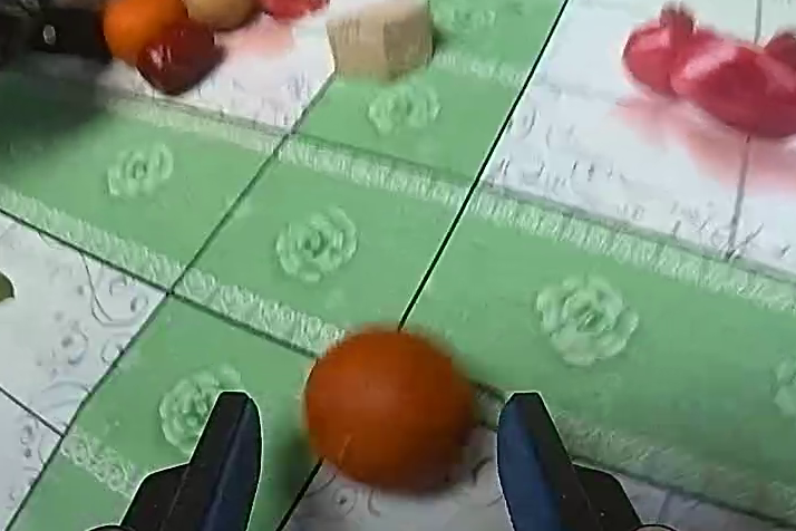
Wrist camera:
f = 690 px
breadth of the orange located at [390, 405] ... 3.0 cm
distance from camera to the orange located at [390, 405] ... 11.3 cm
